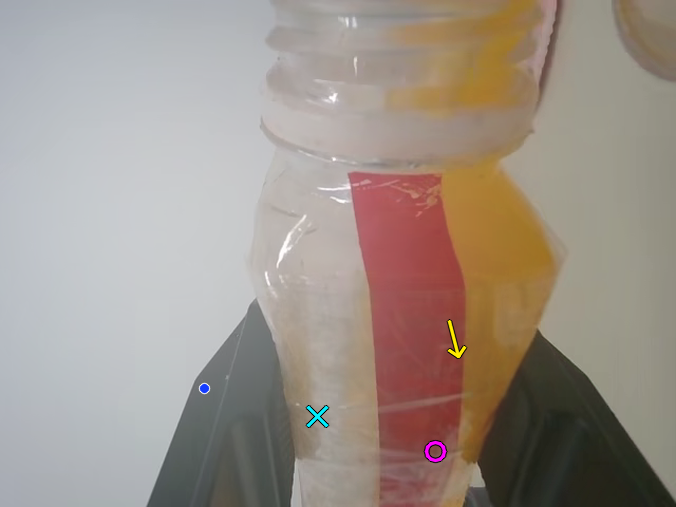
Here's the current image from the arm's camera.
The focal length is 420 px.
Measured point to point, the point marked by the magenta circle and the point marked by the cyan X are 0.8 in apart.
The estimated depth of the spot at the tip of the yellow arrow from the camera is 2.5 in.
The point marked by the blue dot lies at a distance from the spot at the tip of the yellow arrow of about 1.5 in.
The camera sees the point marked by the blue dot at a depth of 2.5 in.
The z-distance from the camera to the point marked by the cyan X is 2.7 in.
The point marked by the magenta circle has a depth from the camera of 2.7 in.
